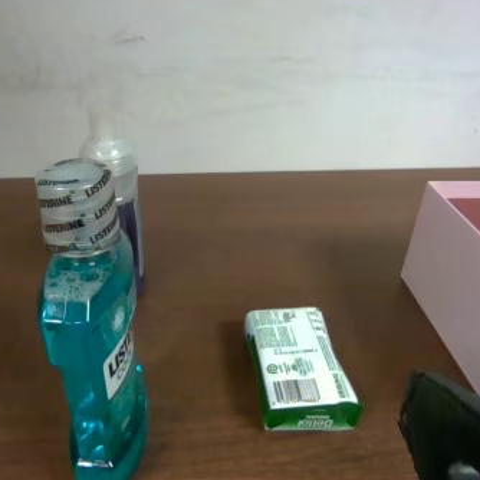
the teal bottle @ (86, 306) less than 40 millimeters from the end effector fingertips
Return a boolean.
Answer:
false
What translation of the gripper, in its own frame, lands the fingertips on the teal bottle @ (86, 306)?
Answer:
left 39 millimeters, down 37 millimeters and forward 85 millimeters
